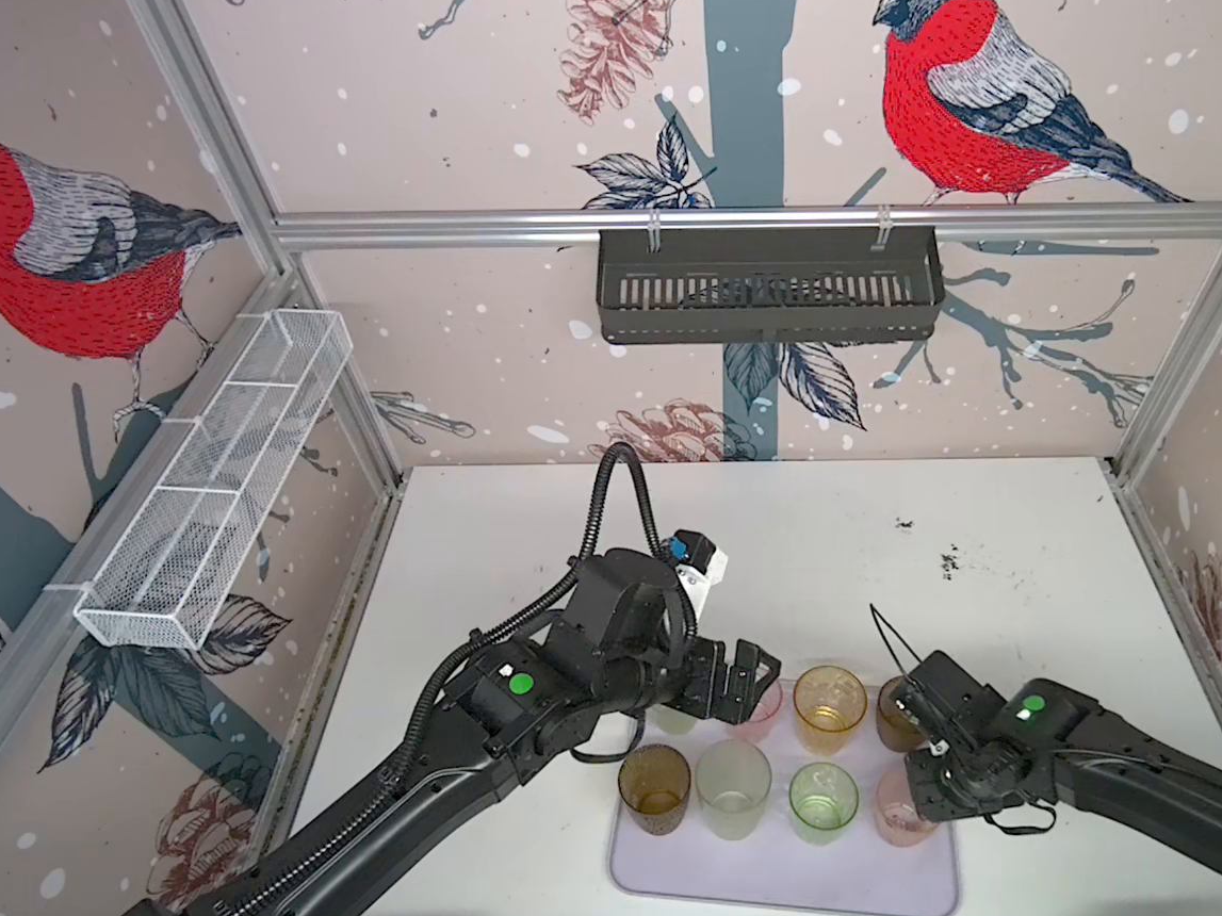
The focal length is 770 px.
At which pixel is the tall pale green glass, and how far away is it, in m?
(732, 775), 0.816 m
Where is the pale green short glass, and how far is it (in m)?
(670, 720), 0.939 m
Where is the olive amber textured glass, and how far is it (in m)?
(655, 784), 0.854 m
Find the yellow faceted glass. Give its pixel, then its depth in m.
(826, 705), 0.941 m
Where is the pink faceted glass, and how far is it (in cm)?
(775, 701), 88.1 cm
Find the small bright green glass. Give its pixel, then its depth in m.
(824, 797), 0.874 m
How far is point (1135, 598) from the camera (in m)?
1.08
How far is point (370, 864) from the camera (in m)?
0.43
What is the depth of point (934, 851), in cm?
85.0
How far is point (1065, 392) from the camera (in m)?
1.17
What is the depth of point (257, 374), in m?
0.89
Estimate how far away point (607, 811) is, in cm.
87.7
